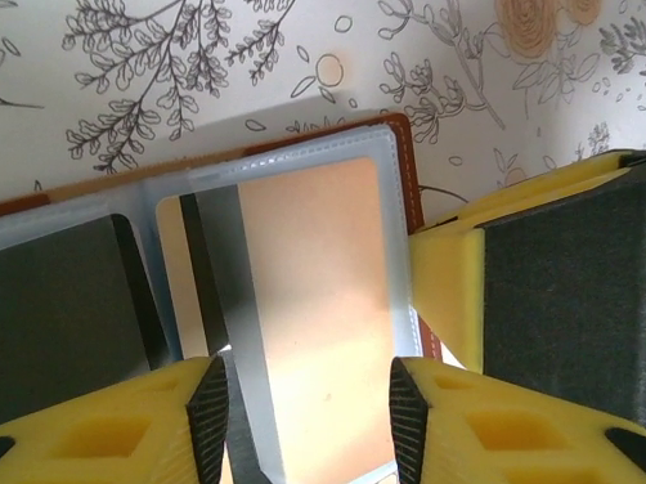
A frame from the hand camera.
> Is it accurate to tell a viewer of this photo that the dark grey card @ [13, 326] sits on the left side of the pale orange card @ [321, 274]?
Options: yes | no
yes
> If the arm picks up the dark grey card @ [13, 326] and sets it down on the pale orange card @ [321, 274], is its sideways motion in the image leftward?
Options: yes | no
no
